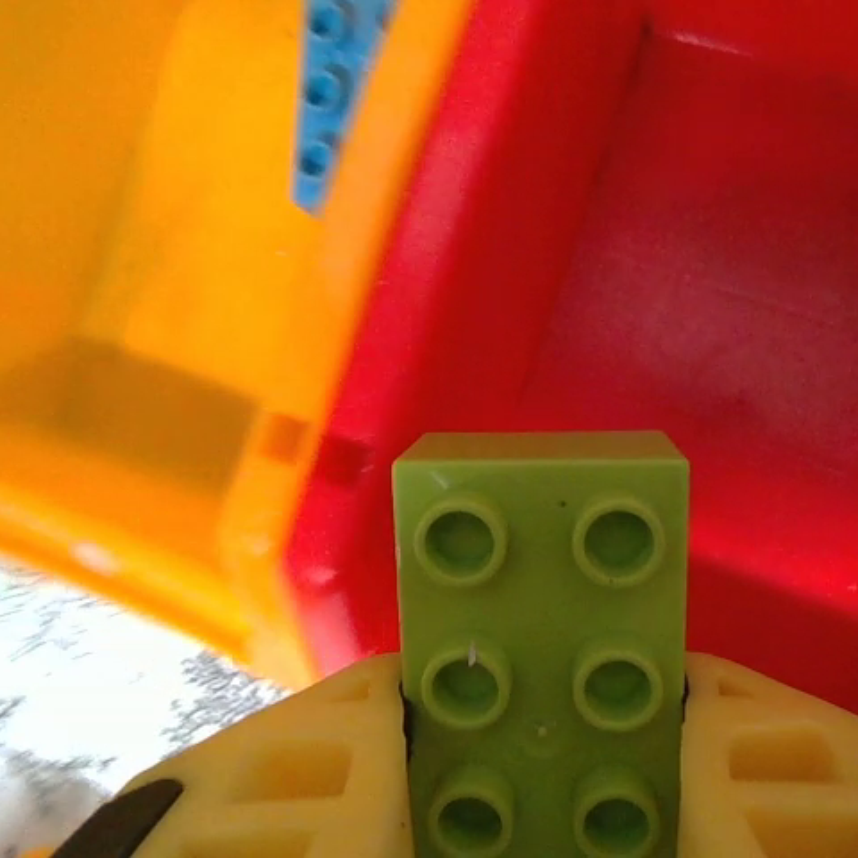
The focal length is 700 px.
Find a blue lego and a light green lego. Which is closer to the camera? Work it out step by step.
Blue lego: pixel (344, 31), depth: about 15.6 cm
Light green lego: pixel (544, 544), depth: about 7.2 cm
Compare the depths: 7.2 < 15.6
Closer to the camera: light green lego
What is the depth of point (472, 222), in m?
0.099
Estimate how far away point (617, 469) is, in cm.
7.1
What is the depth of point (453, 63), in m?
0.095
